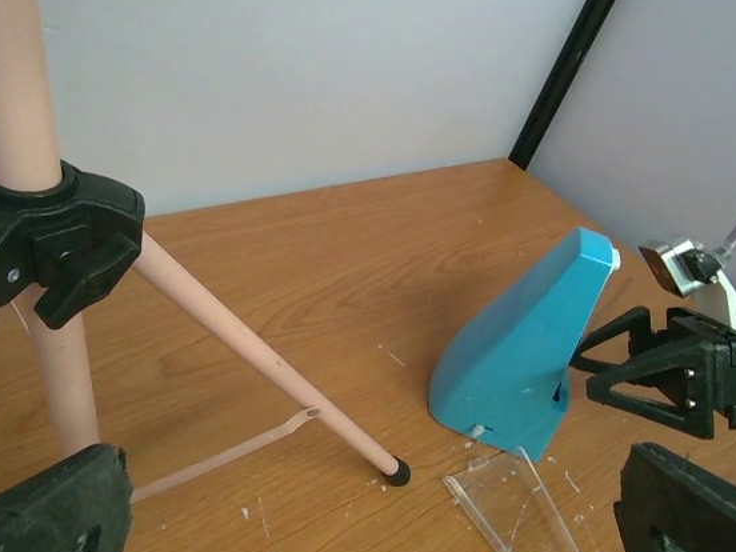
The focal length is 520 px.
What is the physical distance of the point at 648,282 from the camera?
74.1cm

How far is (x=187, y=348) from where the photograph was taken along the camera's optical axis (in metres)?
0.452

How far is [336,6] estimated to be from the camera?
0.544 m

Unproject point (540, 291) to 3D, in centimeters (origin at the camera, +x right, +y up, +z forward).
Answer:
(12.7, -1.1, 38.3)

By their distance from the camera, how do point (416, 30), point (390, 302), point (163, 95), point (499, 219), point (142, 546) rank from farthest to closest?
point (499, 219) > point (416, 30) > point (390, 302) > point (163, 95) > point (142, 546)

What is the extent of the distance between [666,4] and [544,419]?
25.47 inches

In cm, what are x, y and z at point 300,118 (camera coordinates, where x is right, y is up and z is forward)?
(-7.9, 18.5, 61.3)

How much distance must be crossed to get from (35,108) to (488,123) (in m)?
0.786

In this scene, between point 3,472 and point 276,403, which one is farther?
point 276,403

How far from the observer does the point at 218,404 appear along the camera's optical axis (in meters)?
0.420

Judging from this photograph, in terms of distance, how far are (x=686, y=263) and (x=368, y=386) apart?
0.888 feet

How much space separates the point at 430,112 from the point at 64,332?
633 mm

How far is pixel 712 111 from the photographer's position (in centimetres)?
71.8

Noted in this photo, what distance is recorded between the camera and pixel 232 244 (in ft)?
1.862

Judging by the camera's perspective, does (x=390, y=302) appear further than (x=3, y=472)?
Yes

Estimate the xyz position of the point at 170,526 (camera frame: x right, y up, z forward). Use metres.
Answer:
(-0.132, -0.167, 0.342)

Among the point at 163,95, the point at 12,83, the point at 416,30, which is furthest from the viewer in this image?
the point at 416,30

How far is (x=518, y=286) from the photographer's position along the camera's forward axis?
0.419 meters

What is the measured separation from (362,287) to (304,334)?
3.89 inches

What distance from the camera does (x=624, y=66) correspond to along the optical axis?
2.616ft

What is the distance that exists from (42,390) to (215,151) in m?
0.299

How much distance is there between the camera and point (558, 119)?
0.902 meters

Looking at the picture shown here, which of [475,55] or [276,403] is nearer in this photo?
[276,403]
